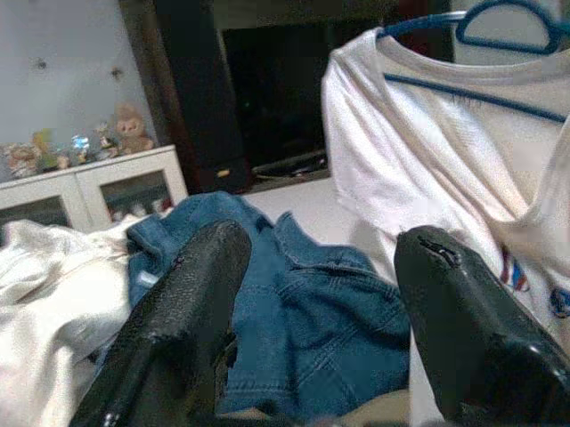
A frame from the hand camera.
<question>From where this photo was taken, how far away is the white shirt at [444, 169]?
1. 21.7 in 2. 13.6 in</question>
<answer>2. 13.6 in</answer>
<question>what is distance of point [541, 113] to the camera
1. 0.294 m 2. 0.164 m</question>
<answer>1. 0.294 m</answer>
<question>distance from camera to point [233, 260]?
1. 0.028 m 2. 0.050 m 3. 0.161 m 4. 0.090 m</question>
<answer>4. 0.090 m</answer>
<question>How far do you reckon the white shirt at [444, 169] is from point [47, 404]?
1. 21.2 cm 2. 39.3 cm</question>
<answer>2. 39.3 cm</answer>
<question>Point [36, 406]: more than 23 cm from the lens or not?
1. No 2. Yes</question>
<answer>2. Yes</answer>
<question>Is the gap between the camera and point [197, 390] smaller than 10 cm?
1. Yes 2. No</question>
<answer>1. Yes</answer>
